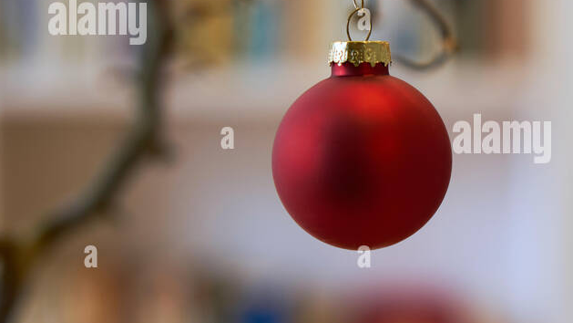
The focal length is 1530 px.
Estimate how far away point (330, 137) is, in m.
0.506
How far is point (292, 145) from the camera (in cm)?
50.9
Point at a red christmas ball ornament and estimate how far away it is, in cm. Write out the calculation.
Position in the image: (363, 153)
Endpoints: (360, 42), (363, 244)
Size in pixels = √((363 − 360)² + (244 − 42)²) = 202 px
True size ≈ 6.7 cm
Depth = focal length × true size ÷ size in pixels = 1530 × 6.7 ÷ 202 = 50.7 cm
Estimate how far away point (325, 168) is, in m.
0.506
